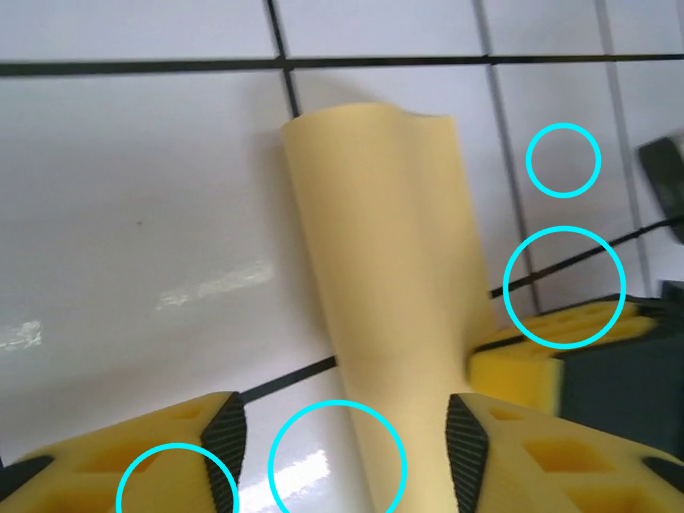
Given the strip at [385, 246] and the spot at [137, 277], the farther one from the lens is the strip at [385, 246].
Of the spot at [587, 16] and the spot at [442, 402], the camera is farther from the spot at [587, 16].
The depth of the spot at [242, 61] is 13 centimetres.
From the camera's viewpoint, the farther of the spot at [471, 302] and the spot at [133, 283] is the spot at [471, 302].
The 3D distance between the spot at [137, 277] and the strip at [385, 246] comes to 7 centimetres.
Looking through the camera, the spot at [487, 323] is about 18 centimetres away.
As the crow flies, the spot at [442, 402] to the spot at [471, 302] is 4 centimetres.
